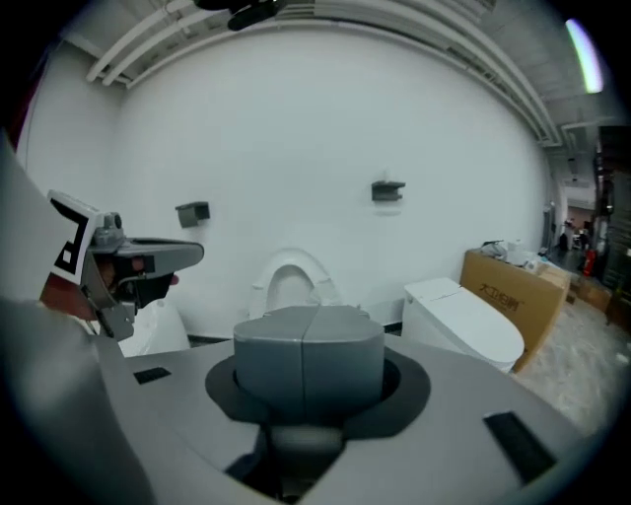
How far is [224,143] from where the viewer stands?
0.663 m

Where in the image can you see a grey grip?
(309,359)

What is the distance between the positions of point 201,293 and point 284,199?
32.13 inches

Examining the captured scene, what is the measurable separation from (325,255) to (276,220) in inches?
13.62

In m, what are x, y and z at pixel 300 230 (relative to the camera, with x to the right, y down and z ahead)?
(-0.099, -0.134, 0.821)

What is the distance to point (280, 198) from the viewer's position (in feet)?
2.544

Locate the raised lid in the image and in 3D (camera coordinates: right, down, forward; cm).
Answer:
[289, 286], at (-11.3, 12.9, 57.9)

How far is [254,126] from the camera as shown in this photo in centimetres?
66.2

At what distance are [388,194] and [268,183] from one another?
68.8 centimetres

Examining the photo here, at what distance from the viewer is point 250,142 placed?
68.4cm

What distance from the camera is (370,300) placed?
0.956 meters

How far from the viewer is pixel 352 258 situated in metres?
0.885

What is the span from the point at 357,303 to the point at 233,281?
0.809 m

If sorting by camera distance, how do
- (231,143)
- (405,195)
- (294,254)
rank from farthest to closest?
(405,195), (231,143), (294,254)

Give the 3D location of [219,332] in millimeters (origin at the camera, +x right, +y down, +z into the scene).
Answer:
(-718, 574, 895)

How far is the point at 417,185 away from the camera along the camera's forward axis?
83.2 cm

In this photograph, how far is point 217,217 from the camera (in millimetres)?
753

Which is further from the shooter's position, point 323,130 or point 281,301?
point 323,130

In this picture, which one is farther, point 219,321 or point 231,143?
point 219,321
